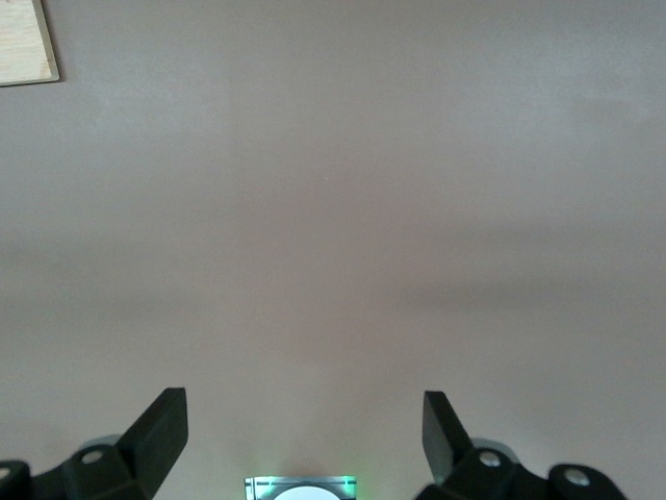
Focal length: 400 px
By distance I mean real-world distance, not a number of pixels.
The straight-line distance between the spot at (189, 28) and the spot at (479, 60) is 37.9 centimeters.
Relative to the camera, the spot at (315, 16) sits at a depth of 51.2 centimeters.
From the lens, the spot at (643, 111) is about 55.0 centimeters away.
